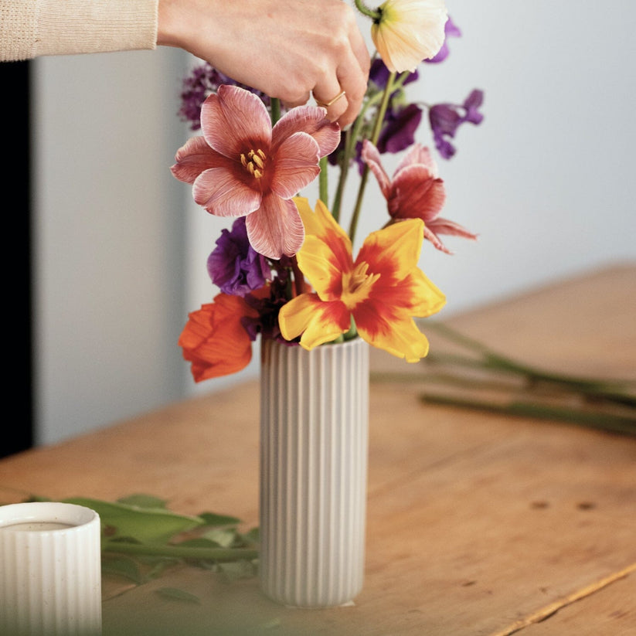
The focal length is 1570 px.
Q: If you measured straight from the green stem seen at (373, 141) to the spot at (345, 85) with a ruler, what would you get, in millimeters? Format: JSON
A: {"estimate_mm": 72}
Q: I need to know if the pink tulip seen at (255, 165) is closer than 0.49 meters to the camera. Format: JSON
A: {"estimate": false}
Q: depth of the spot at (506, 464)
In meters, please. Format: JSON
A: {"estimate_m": 1.571}
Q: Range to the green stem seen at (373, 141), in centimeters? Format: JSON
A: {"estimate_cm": 118.1}
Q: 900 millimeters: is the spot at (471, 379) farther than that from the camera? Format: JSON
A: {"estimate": true}
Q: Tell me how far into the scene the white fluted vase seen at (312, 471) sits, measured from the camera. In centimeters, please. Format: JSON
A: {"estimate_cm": 116.7}
